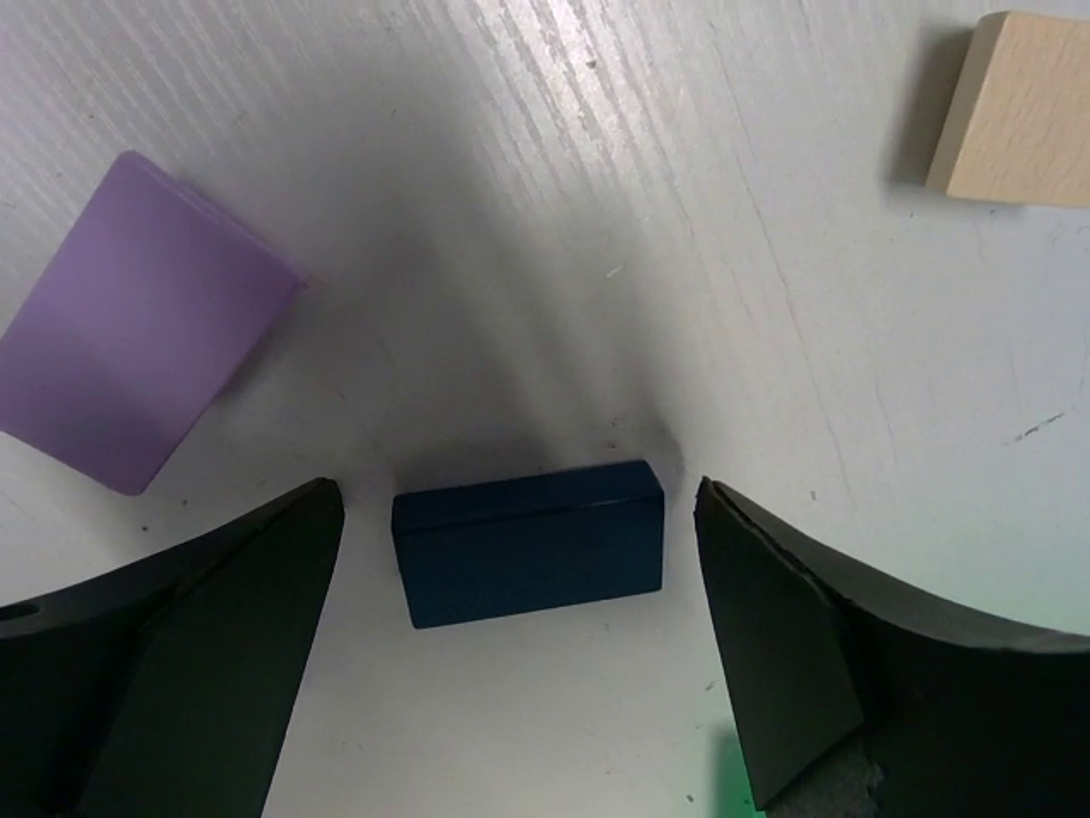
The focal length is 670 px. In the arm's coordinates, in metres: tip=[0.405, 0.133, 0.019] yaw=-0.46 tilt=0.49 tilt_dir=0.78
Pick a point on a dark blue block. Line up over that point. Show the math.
Dark blue block: at (528, 542)
Where the gripper would land: (517, 493)
Error right in the image ≈ 0.001 m
Error up in the image ≈ -0.007 m
Image right, in the arm's axes = (cos(yaw), sin(yaw)) = (cos(-0.46), sin(-0.46)) = (0.896, -0.444)
Image up, in the arm's axes = (-sin(yaw), cos(yaw)) = (0.444, 0.896)
Move = error right * image right + error up * image up = 0.001 * (0.896, -0.444) + (-0.007) * (0.444, 0.896) = (-0.002, -0.007) m
New position = tip + move = (0.405, 0.133) + (-0.002, -0.007) = (0.403, 0.126) m
Distance to move = sqrt((-0.002)^2 + (-0.007)^2) = 0.007 m
Lined up to begin with (within 0.02 m)? 0.007 < 0.02, so yes
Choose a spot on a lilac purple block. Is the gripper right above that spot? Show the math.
Lilac purple block: at (143, 324)
Where the gripper would land: (517, 493)
Error right in the image ≈ -0.062 m
Error up in the image ≈ 0.048 m
Image right, in the arm's axes = (cos(yaw), sin(yaw)) = (cos(-0.46), sin(-0.46)) = (0.896, -0.444)
Image up, in the arm's axes = (-sin(yaw), cos(yaw)) = (0.444, 0.896)
Move = error right * image right + error up * image up = -0.062 * (0.896, -0.444) + 0.048 * (0.444, 0.896) = (-0.034, 0.071) m
New position = tip + move = (0.405, 0.133) + (-0.034, 0.071) = (0.371, 0.204) m
Distance to move = sqrt((-0.034)^2 + 0.071^2) = 0.079 m
Lined up (within 0.02 m)? 0.079 >= 0.02, so no
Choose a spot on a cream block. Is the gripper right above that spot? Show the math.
Cream block: at (1017, 111)
Where the gripper would land: (517, 493)
Error right in the image ≈ 0.086 m
Error up in the image ≈ 0.079 m
Image right, in the arm's axes = (cos(yaw), sin(yaw)) = (cos(-0.46), sin(-0.46)) = (0.896, -0.444)
Image up, in the arm's axes = (-sin(yaw), cos(yaw)) = (0.444, 0.896)
Move = error right * image right + error up * image up = 0.086 * (0.896, -0.444) + 0.079 * (0.444, 0.896) = (0.112, 0.033) m
New position = tip + move = (0.405, 0.133) + (0.112, 0.033) = (0.517, 0.166) m
Distance to move = sqrt(0.112^2 + 0.033^2) = 0.117 m
Lined up (within 0.02 m)? 0.117 >= 0.02, so no
